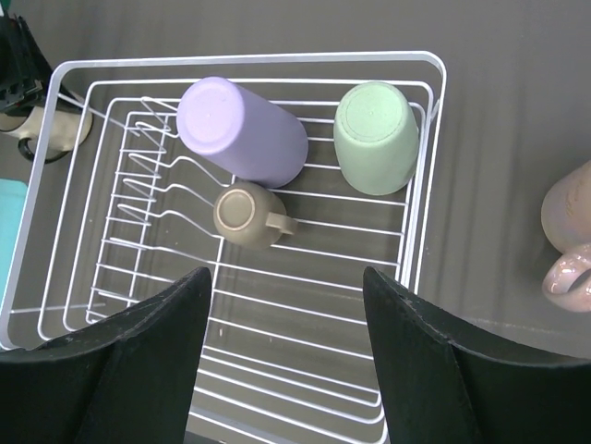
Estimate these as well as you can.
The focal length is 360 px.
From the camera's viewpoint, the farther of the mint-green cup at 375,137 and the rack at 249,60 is the rack.
